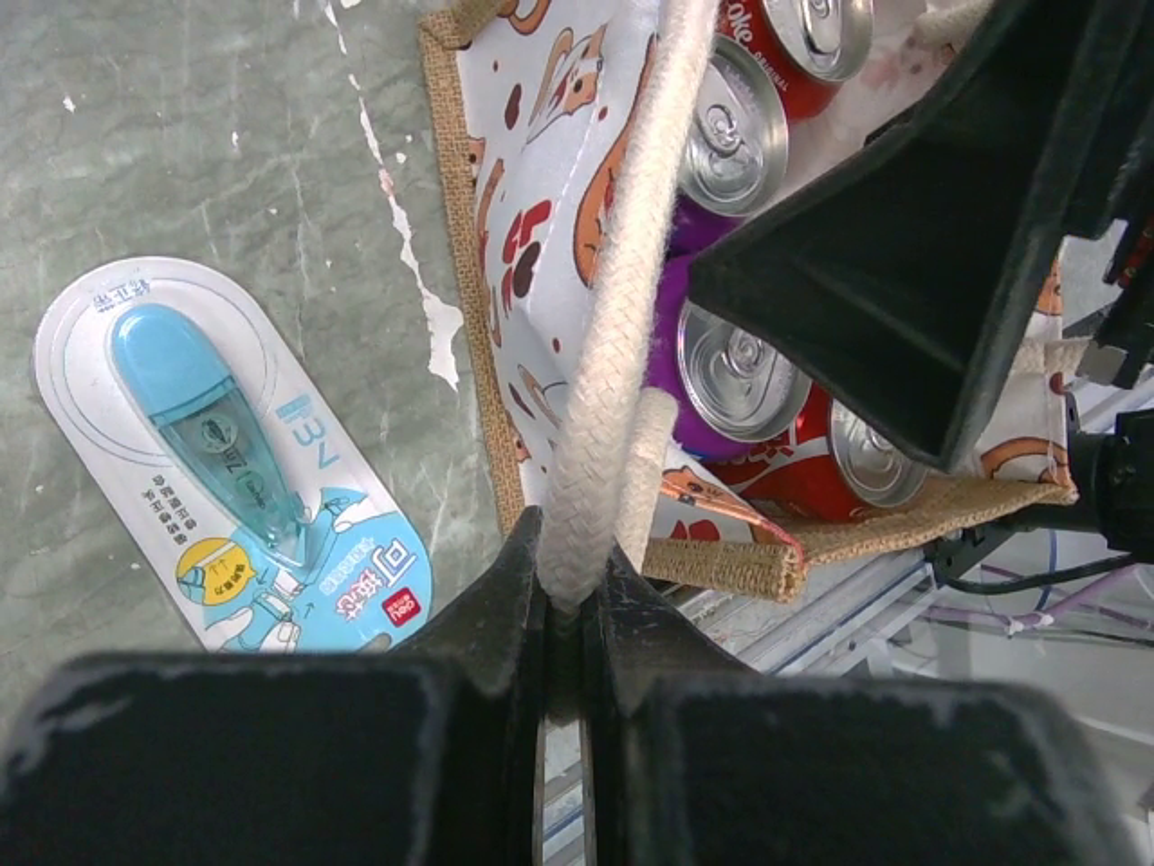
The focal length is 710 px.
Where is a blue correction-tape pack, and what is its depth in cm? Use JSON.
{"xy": [278, 542], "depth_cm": 23.4}
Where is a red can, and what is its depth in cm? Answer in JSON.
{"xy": [812, 44], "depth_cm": 22.3}
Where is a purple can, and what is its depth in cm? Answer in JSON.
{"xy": [740, 392], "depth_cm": 20.7}
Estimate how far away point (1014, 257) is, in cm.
10.4
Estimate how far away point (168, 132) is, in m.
0.232
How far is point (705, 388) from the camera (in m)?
0.200
